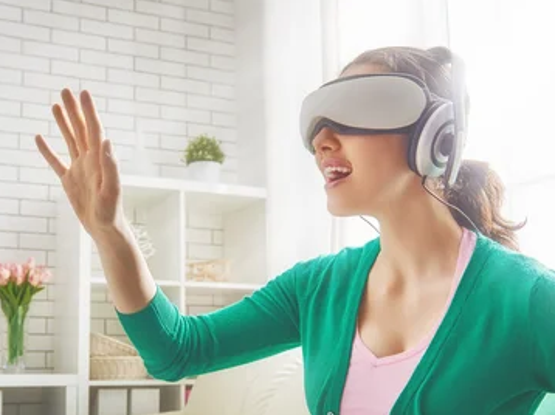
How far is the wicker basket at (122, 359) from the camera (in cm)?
334.0
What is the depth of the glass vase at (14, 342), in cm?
332.2
